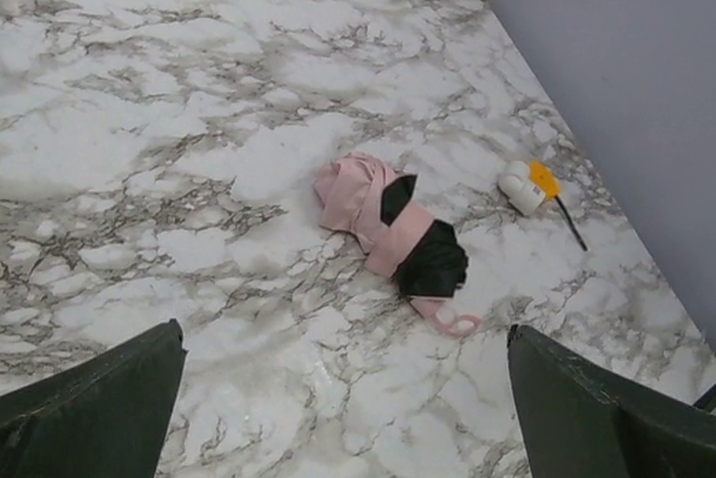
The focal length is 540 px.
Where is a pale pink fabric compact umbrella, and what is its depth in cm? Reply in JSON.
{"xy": [353, 183], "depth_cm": 50.1}
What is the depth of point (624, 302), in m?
0.718
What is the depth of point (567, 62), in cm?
87.0
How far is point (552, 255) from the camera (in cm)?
68.8
